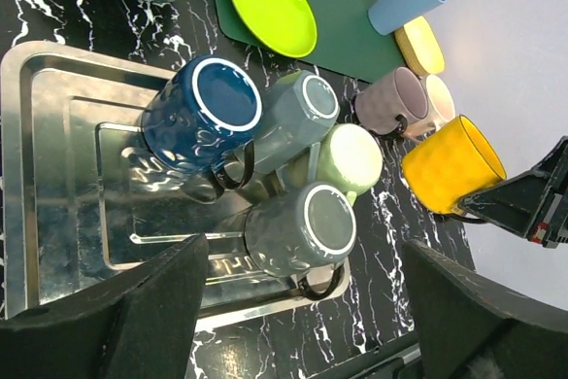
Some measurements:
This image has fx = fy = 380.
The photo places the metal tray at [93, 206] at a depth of 0.313 m.
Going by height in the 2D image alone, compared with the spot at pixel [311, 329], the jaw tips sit higher.
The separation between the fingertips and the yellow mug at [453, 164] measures 0.291 m.
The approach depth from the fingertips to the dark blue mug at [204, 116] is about 0.170 m.
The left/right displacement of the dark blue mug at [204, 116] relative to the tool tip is 0.087 m to the left.
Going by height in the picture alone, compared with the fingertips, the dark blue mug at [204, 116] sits higher.
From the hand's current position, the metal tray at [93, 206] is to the left.
